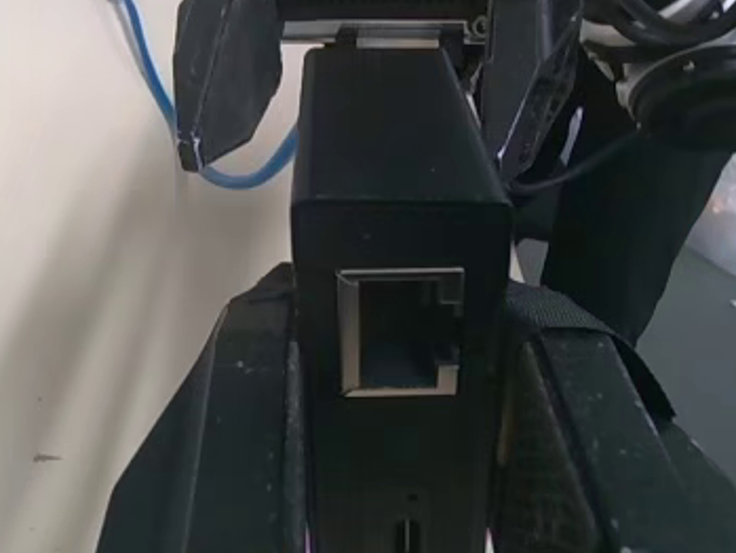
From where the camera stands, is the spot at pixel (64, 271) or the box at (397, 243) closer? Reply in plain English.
The box at (397, 243) is nearer.
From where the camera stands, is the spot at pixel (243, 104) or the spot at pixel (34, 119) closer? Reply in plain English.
The spot at pixel (243, 104) is nearer.
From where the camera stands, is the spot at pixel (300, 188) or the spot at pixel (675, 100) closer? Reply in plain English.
The spot at pixel (300, 188) is nearer.
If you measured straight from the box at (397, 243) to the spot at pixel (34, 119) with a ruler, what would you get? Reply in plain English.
My estimate is 12.7 inches.
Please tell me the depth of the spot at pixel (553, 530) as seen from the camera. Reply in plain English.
Maybe 2.7 inches.
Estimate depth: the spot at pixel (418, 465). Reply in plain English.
Roughly 3.3 inches from the viewpoint.
